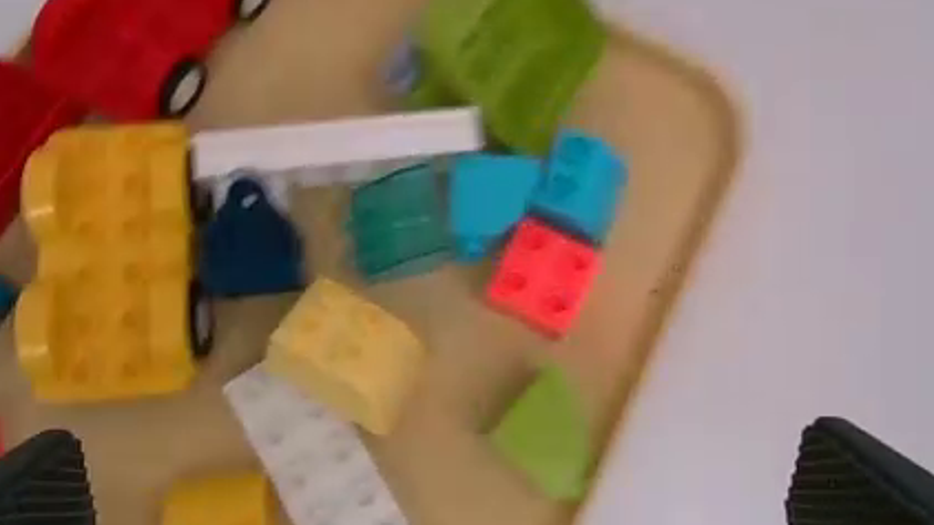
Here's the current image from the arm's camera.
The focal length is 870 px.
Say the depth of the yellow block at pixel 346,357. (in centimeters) Looks like 28.5 cm.
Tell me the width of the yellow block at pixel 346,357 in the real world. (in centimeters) Just about 5.0 cm.
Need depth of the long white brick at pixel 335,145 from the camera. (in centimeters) Approximately 30.0 cm.
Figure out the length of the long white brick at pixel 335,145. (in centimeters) It comes to about 10.0 cm.
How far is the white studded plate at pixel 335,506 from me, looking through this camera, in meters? 0.291 m.
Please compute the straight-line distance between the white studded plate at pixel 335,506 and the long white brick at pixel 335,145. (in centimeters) It's about 12.2 cm.
